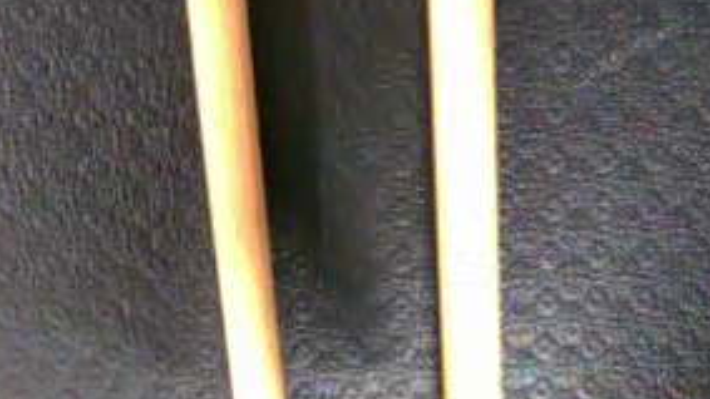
1. Depth of the spot at pixel (360, 242) from the viewer? Round it. Spell it out.
four inches
2. Locate any thin wooden chopsticks with one point.
(222, 184)
3. Depth to the spot at pixel (21, 124), please. Round it. Spell it out.
four inches
